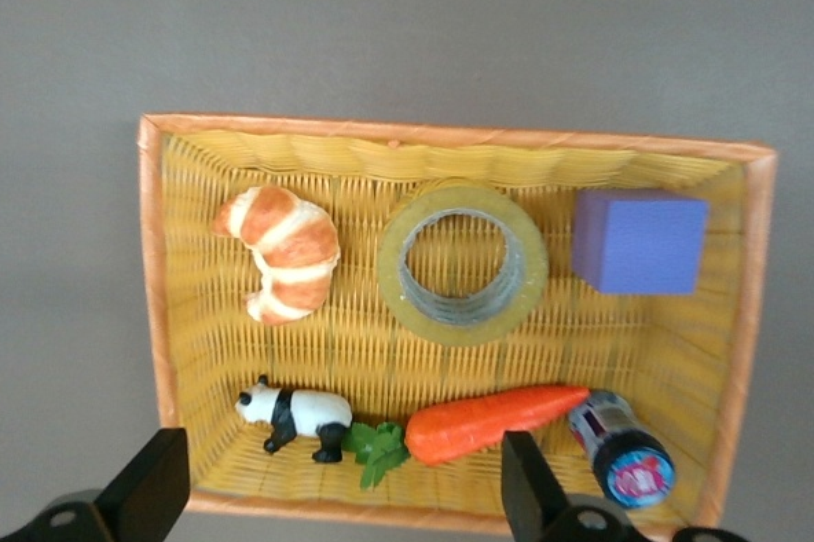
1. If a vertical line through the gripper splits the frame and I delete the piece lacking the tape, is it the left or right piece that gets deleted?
Left.
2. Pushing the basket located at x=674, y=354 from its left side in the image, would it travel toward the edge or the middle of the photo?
The edge.
